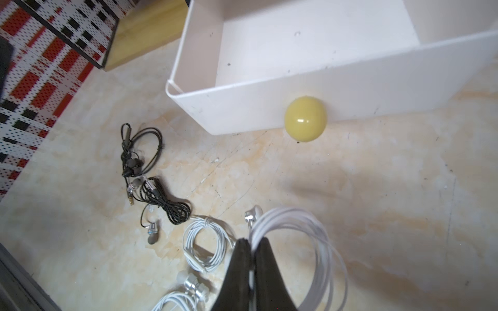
### Checking: how far is the yellow knob from my camera right now (cm)? Answer in a sentence.
The range from the camera to the yellow knob is 11.3 cm.

### gripper aperture needed for the yellow knob (cm)? Answer in a sentence.
The true width of the yellow knob is 2.7 cm.

